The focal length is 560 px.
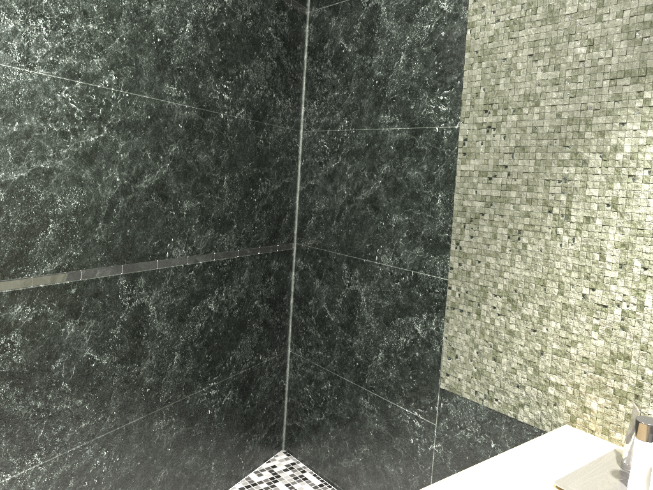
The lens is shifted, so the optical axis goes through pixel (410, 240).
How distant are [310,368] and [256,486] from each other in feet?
1.86

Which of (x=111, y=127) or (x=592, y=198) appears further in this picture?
(x=111, y=127)

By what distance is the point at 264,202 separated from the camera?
2496 mm

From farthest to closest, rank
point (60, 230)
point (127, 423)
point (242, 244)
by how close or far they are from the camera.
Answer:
point (242, 244)
point (127, 423)
point (60, 230)

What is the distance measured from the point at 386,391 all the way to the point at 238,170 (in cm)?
109

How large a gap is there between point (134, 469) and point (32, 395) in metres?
0.53

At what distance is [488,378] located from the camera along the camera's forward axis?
1.89m

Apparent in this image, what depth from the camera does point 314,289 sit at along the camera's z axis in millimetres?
2658

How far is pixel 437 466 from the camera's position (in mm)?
2074

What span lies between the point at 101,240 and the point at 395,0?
4.59 ft

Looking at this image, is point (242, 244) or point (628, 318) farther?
point (242, 244)

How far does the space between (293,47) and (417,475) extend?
6.35 ft

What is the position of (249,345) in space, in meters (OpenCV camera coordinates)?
(-0.72, 0.47, 2.51)

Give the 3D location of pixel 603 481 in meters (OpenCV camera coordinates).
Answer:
(0.47, 0.58, 1.35)

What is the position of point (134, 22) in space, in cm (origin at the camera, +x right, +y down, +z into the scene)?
(-86, -69, 175)

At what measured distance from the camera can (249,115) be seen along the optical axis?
7.65ft

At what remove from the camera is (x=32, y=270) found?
1520mm

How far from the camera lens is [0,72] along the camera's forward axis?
4.56 feet

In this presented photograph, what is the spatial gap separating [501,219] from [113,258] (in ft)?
4.11

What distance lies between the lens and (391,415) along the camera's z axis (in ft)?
7.42

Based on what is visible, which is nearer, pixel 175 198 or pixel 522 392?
pixel 522 392

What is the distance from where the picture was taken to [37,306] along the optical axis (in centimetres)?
155

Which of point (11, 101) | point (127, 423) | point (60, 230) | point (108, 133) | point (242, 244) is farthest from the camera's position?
point (242, 244)
